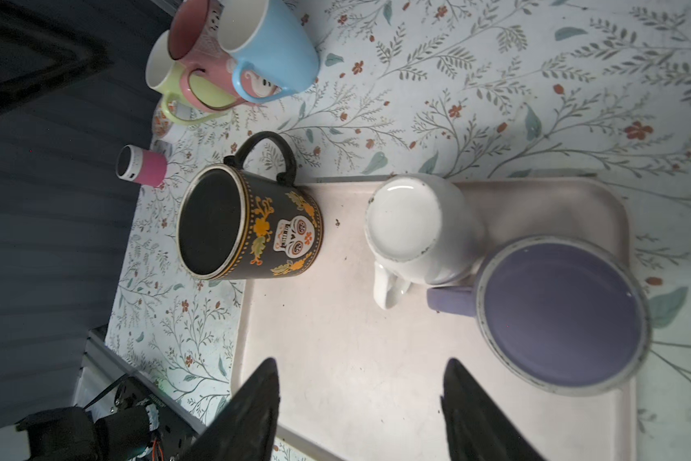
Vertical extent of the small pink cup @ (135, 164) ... 0.057 m
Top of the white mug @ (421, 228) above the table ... 0.107 m
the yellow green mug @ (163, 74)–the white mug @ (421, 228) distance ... 0.472 m
